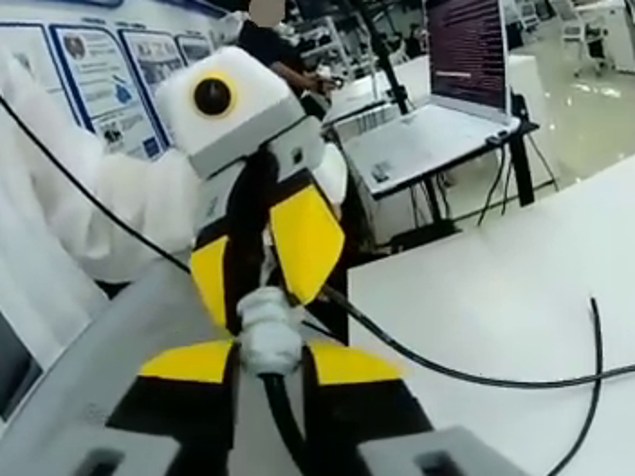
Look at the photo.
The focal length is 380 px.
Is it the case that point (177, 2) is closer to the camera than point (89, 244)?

No.

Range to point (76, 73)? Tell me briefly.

Roughly 69.0 inches.

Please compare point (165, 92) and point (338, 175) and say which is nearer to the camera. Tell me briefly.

The closer one is point (338, 175).

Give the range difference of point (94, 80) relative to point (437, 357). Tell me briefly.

Around 58.9 inches deeper.

